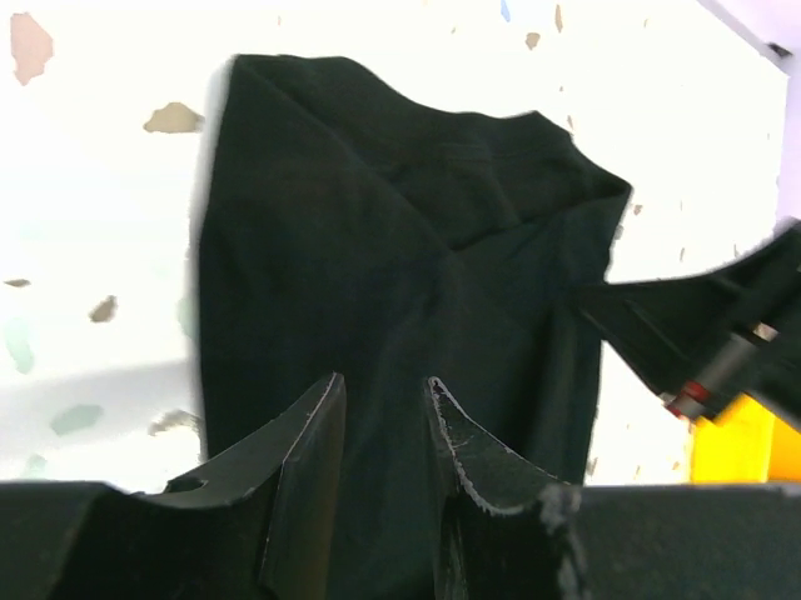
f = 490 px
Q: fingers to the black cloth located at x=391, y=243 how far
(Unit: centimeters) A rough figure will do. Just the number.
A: 9
